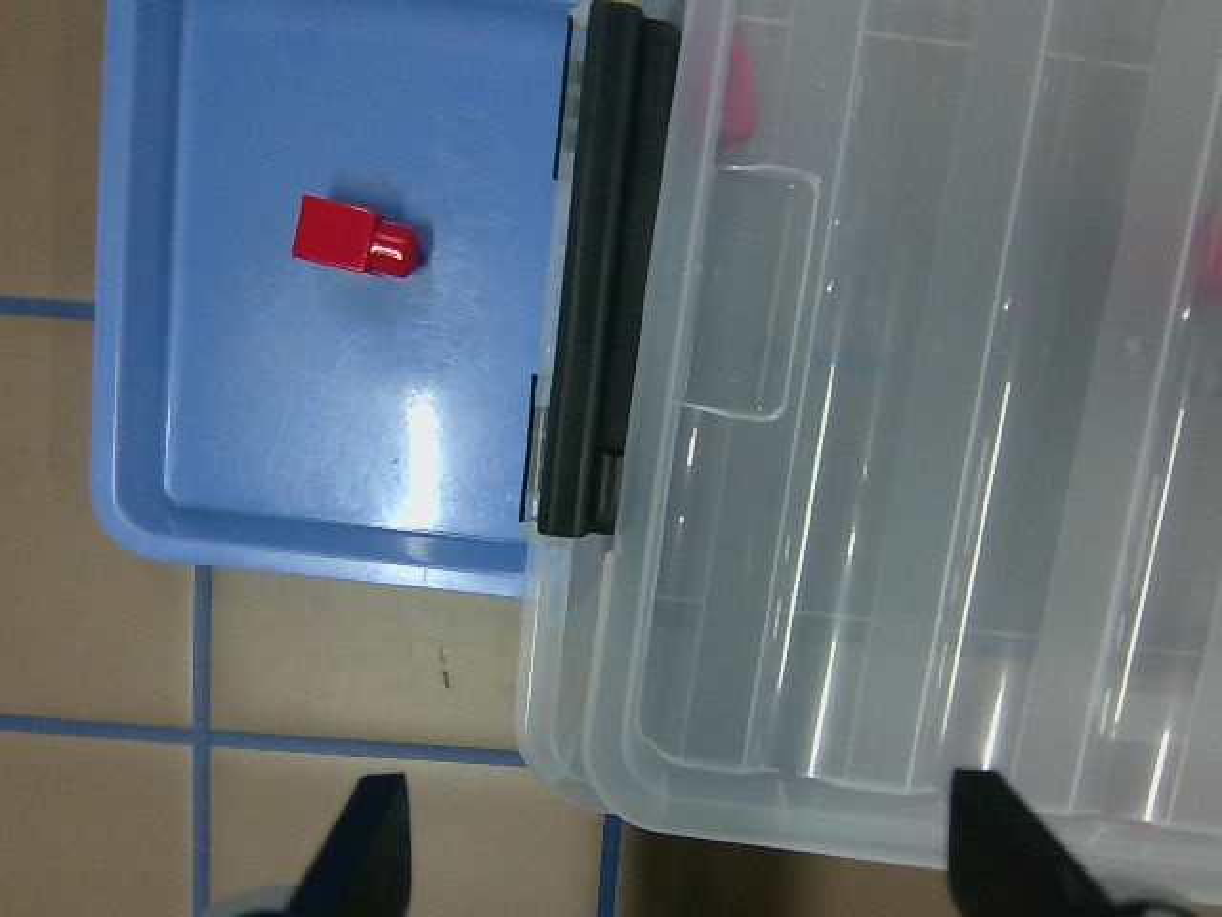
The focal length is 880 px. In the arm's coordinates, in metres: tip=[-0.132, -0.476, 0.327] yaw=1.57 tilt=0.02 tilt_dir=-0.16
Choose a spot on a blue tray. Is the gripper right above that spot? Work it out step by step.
Blue tray: pixel (302, 419)
Where the gripper would land: (641, 490)
Offset right in the image ≈ -0.182 m
Offset up in the image ≈ 0.040 m
Image right, in the arm's axes = (cos(yaw), sin(yaw)) = (cos(1.57), sin(1.57)) = (0.001, 1.000)
Image up, in the arm's axes = (-sin(yaw), cos(yaw)) = (-1.000, 0.001)
Move = offset right · image right + offset up · image up = -0.182 · (0.001, 1.000) + 0.040 · (-1.000, 0.001) = (-0.040, -0.182) m
Target = tip + move = (-0.132, -0.476) + (-0.040, -0.182) = (-0.172, -0.658) m
Length of the move = √((-0.040)² + (-0.182)²) = 0.186 m
Lined up (within 0.02 m)? 0.186 ≥ 0.02, so no
